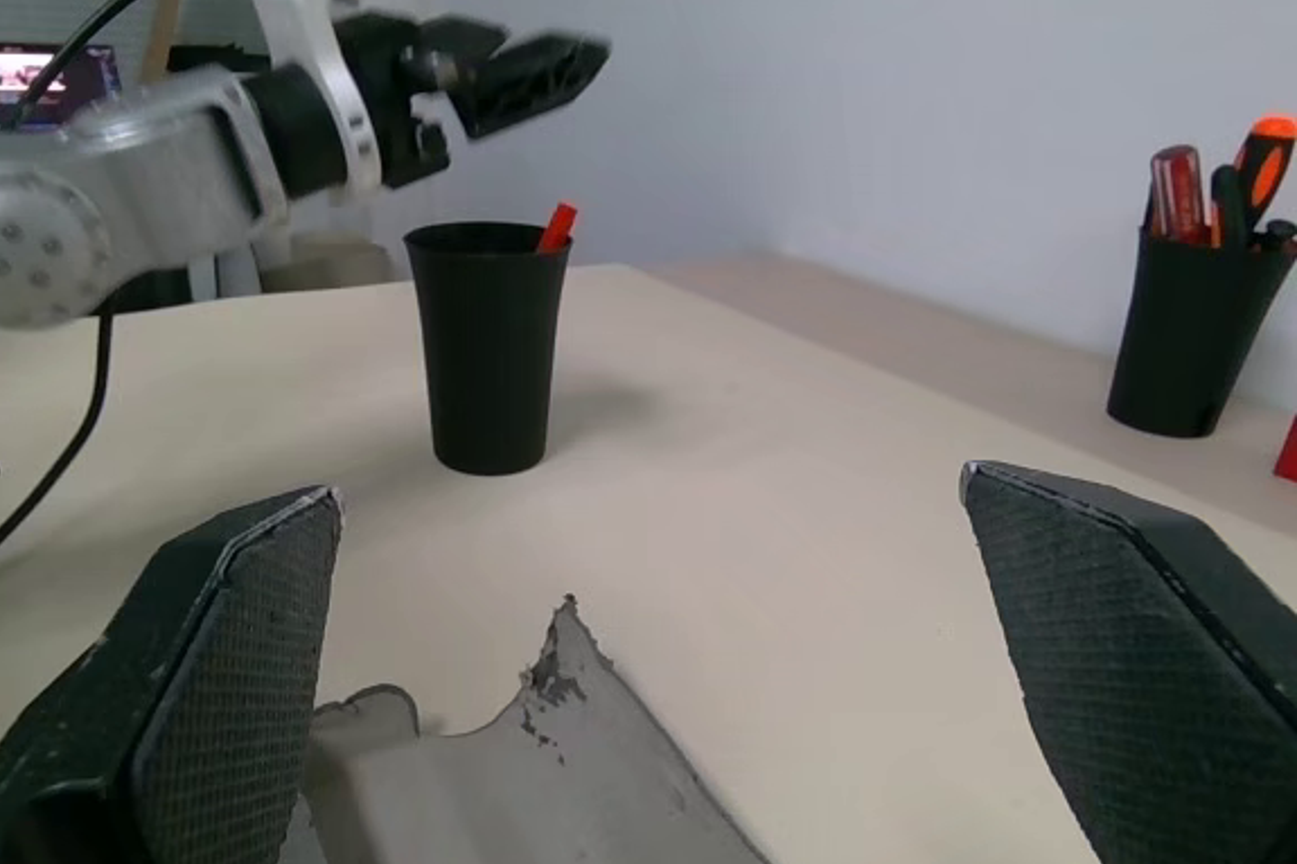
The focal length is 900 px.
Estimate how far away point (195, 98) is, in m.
0.313
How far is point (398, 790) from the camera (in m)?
0.261
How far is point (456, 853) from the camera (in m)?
0.242
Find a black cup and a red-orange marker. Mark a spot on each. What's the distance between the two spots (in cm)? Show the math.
Black cup: pixel (481, 413), depth ≈ 44.9 cm
Red-orange marker: pixel (558, 233), depth ≈ 44.8 cm
Difference across the image ≈ 9.8 cm
Depth difference = 44.9 − 44.8 = 0.1 cm
Straight-line distance = √(difference across the image² + depth difference²) = √(9.8² + 0.1²) = 9.8 cm
